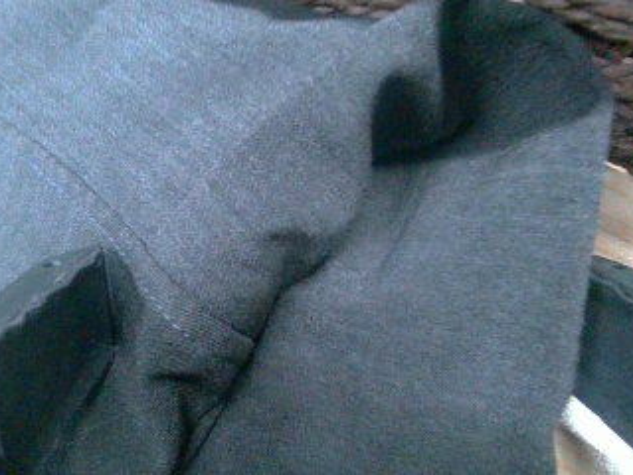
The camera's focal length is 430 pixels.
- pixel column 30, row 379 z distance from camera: 6.2 centimetres.
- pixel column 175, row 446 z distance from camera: 8.4 centimetres.
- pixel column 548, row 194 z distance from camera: 8.4 centimetres.
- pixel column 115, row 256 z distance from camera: 9.5 centimetres.
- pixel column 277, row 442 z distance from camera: 8.3 centimetres.
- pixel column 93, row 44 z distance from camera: 14.6 centimetres.
